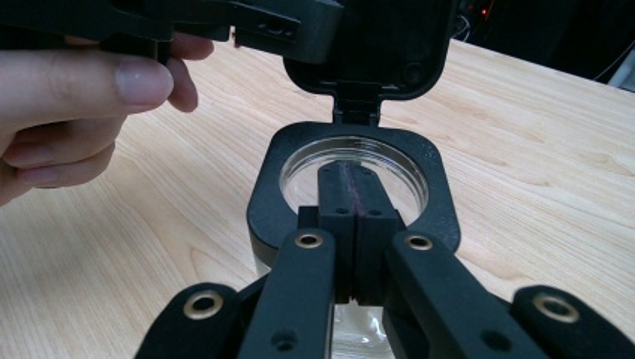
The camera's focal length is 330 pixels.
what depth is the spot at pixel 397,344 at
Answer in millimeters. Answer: 71 mm.
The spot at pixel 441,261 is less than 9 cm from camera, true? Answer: Yes.
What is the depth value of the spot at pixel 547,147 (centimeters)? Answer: 28.5 cm.
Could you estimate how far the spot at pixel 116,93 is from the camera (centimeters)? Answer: 10.9 cm.
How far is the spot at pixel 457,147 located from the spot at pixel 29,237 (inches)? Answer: 12.4 in.
